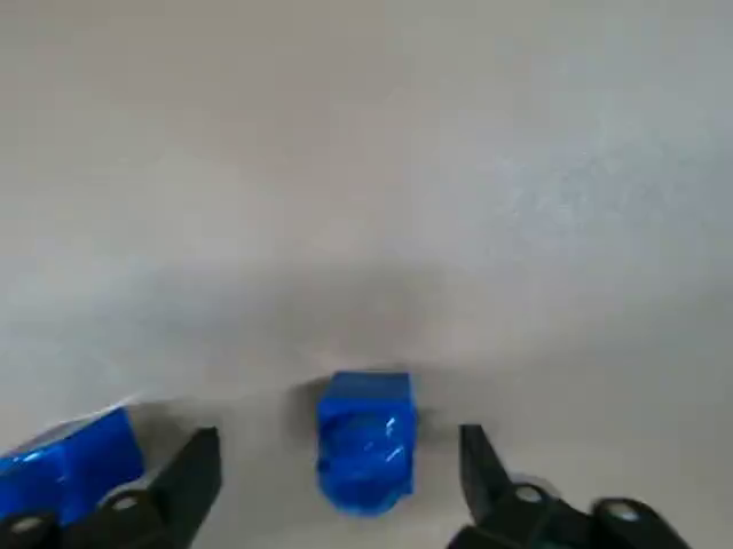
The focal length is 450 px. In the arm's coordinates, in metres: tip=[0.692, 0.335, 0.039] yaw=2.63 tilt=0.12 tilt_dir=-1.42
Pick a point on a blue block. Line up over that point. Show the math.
Blue block: pixel (368, 414)
Where the gripper would land: (343, 431)
Gap right in the picture ~ 0.010 m
Gap up in the picture ~ 0.011 m
Picture right, in the arm's axes = (cos(yaw), sin(yaw)) = (cos(2.63), sin(2.63)) = (-0.872, 0.490)
Picture up, in the arm's axes = (-sin(yaw), cos(yaw)) = (-0.490, -0.872)
Move = gap right * picture right + gap up * picture up = 0.010 * (-0.872, 0.490) + 0.011 * (-0.490, -0.872) = (-0.014, -0.005) m
New position = tip + move = (0.692, 0.335) + (-0.014, -0.005) = (0.678, 0.330) m
Distance to move = sqrt((-0.014)**2 + (-0.005)**2) = 0.015 m
Lined up before the move (within 0.02 m)? 0.015 < 0.02, so yes
